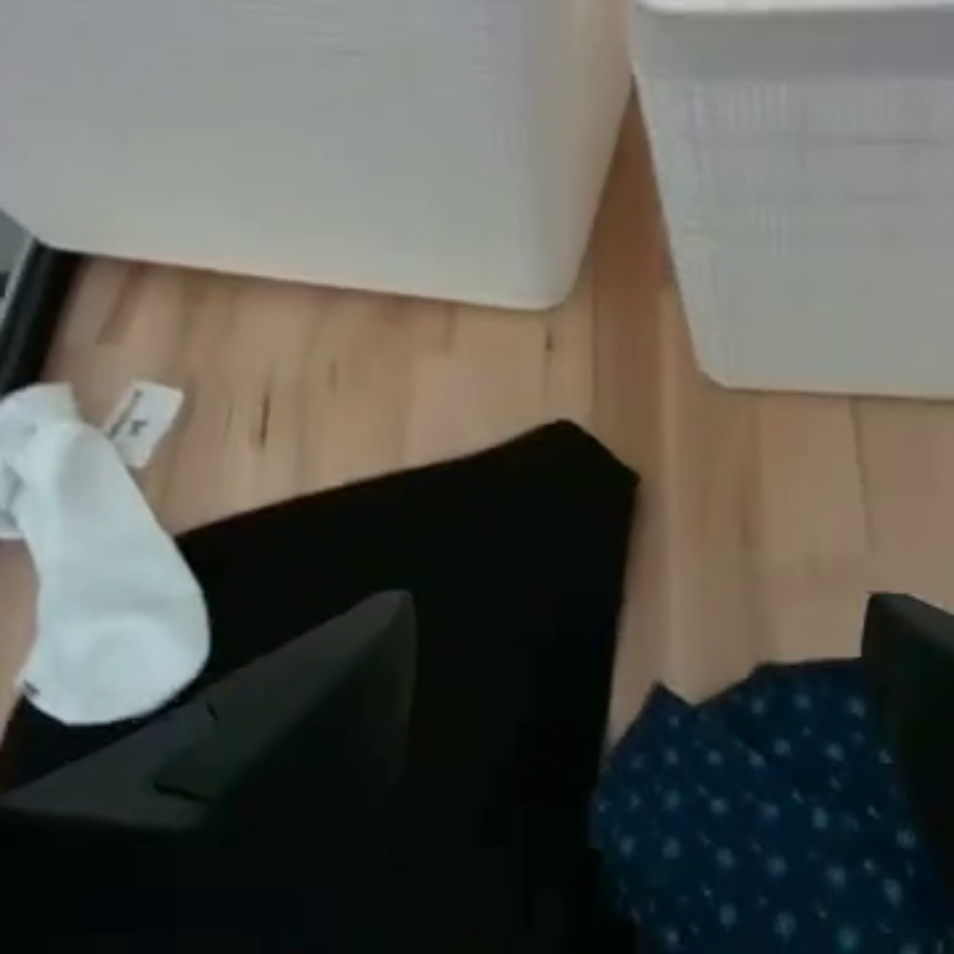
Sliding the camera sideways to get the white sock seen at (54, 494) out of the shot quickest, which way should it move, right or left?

right

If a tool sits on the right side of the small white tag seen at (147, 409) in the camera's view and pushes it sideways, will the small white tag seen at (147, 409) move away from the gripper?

yes

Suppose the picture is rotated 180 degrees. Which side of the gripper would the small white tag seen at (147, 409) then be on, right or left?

right

